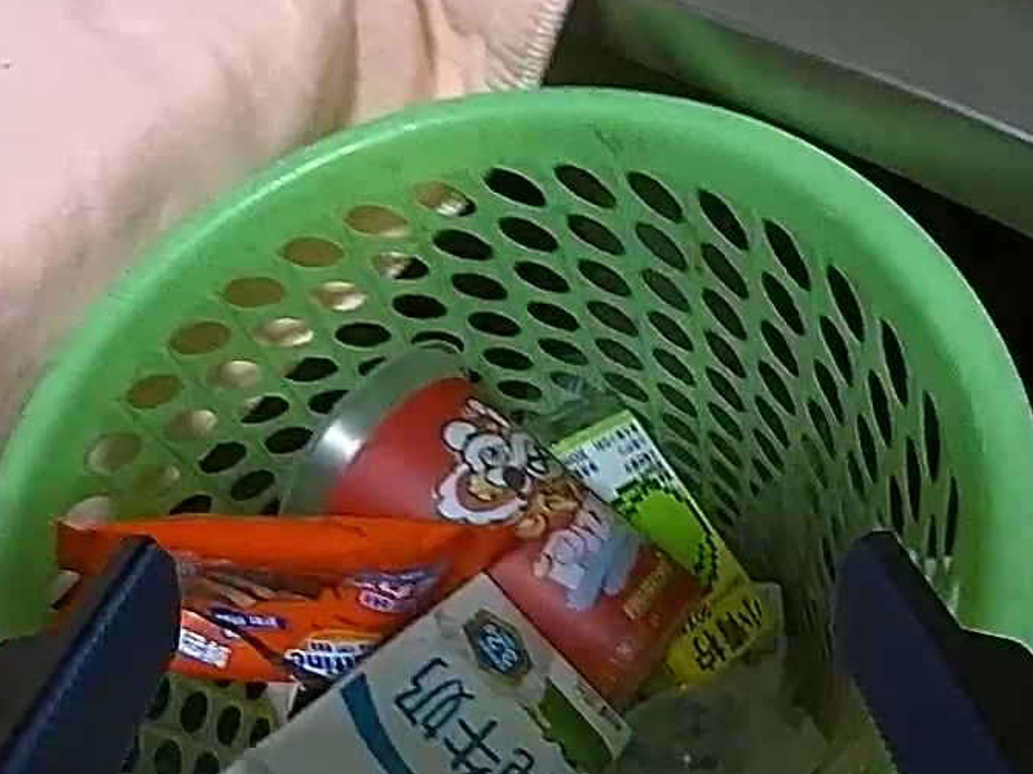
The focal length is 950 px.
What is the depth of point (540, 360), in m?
0.358
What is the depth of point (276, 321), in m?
0.314
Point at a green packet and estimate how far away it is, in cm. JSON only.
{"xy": [600, 437], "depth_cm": 33.9}
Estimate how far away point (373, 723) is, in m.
0.187
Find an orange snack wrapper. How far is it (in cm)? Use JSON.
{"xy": [275, 595], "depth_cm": 23.3}
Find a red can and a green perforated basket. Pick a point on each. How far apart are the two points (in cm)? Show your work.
Red can: at (412, 443), depth ≈ 27.7 cm
Green perforated basket: at (696, 262), depth ≈ 29.2 cm
Difference in the image plane ≈ 10.2 cm
Depth difference = 29.2 - 27.7 = 1.5 cm
Straight-line distance = sqrt(difference in the image plane^2 + depth difference^2) = sqrt(10.2^2 + 1.5^2) = 10.3 cm
